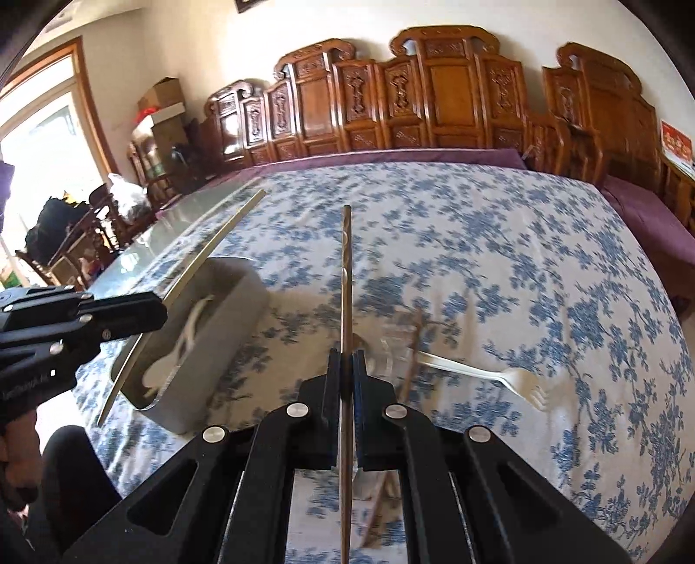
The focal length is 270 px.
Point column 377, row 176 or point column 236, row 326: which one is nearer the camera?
point column 236, row 326
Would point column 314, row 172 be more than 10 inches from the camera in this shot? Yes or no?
yes
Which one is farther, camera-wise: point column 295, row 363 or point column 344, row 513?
point column 295, row 363
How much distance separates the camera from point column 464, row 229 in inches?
approximately 14 inches
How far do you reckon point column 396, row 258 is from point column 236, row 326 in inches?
approximately 8 inches
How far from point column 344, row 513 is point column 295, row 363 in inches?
approximately 7 inches
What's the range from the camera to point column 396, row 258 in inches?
approximately 13 inches
